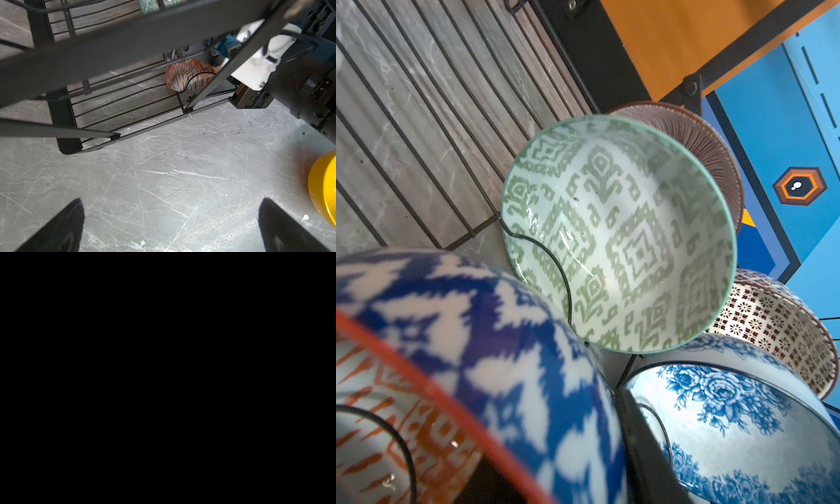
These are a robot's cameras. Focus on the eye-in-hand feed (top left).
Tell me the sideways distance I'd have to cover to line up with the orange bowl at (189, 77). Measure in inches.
1 in to the right
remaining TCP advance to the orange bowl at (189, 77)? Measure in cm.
21 cm
